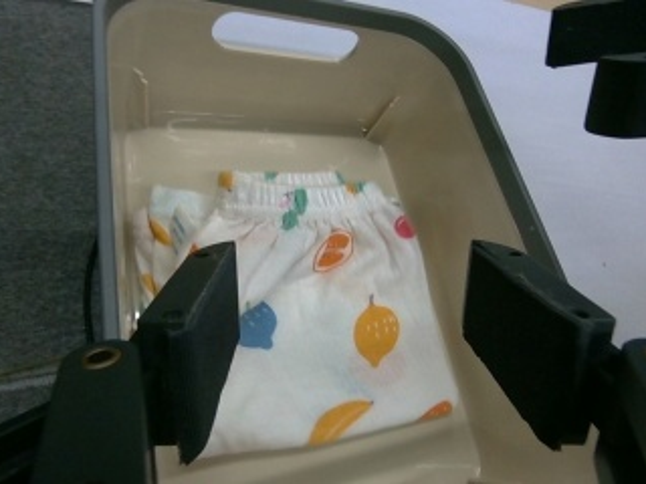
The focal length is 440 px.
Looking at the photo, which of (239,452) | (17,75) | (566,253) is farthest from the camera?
(17,75)

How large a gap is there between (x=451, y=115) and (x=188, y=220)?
0.16 metres

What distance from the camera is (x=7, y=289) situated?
82.8cm

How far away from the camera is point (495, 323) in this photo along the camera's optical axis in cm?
9.0

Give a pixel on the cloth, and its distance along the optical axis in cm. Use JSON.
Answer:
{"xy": [313, 323], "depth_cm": 23.2}

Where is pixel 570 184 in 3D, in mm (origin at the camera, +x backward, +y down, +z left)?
(-395, -52, -222)

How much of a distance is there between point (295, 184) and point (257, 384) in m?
0.11

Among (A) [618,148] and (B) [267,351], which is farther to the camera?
(A) [618,148]

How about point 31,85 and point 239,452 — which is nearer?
point 239,452

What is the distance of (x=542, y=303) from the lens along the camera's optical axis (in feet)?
0.25

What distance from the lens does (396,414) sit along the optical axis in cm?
22.9

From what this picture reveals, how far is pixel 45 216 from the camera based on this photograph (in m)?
0.90

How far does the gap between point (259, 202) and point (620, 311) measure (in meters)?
0.31

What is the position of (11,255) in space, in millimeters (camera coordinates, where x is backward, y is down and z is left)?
(-853, 26, 618)

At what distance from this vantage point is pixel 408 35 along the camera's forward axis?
0.823 feet

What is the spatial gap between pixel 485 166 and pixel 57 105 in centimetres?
107.6

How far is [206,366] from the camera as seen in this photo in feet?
0.25

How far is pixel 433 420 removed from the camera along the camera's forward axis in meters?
0.24
